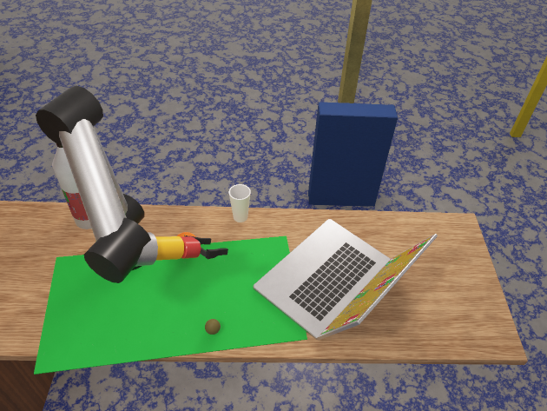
Question: How far is the laptop seen at 333,280 to the cup seen at 240,204? Answer in cm.
Answer: 36 centimetres

Question: Depth estimate for the cup seen at 240,204, please. Answer in cm.
Answer: 148 centimetres

Question: What's the distance from my viewpoint to the laptop seen at 333,280? Answer in cm.
Answer: 139 centimetres

Question: depth of the surface at 254,215 relative to the ball seen at 212,327, how much more
Answer in cm.
Answer: 31 centimetres

Question: From this vantage point, how far off is the surface at 265,278? Answer in cm.
Answer: 139 centimetres

Question: So which is further, the surface at 365,148 or the surface at 380,334?
Answer: the surface at 365,148

